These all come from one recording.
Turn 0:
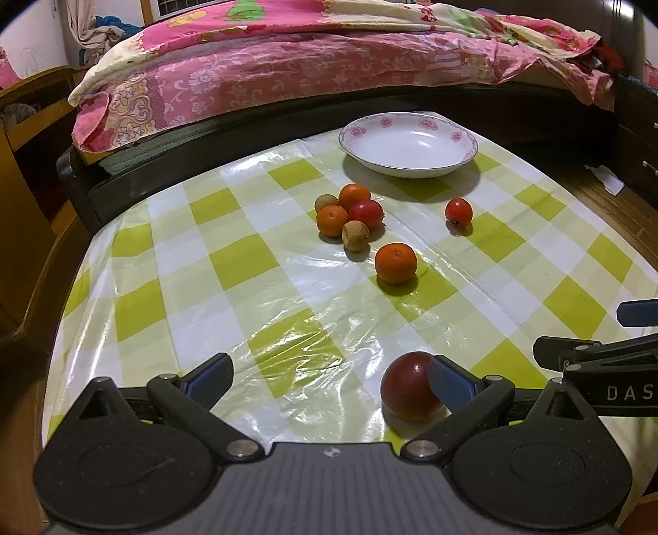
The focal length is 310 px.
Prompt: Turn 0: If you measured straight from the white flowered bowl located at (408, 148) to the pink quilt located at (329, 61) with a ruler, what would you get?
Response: 188 mm

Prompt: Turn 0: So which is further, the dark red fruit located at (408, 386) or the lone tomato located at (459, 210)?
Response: the lone tomato

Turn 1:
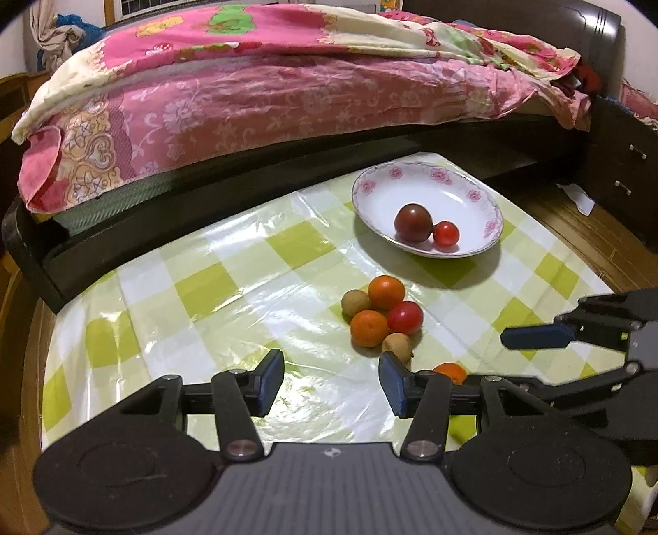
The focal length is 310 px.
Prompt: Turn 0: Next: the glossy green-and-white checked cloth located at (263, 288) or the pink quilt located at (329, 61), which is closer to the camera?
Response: the glossy green-and-white checked cloth

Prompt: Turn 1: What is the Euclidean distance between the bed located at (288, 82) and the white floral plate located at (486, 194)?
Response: 284 mm

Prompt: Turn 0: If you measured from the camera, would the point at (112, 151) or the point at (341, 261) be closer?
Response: the point at (341, 261)

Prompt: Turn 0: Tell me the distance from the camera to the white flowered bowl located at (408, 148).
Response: 393 mm

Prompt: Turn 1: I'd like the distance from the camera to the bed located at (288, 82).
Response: 307 mm

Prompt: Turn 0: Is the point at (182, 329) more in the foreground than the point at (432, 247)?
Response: yes

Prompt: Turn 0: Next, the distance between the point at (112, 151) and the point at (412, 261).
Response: 431 mm

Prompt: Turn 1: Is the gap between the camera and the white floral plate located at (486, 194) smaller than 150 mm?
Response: no

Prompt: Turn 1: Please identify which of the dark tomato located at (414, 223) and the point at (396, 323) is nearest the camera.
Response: the point at (396, 323)

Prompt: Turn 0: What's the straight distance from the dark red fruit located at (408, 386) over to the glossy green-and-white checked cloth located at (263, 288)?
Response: 152 mm

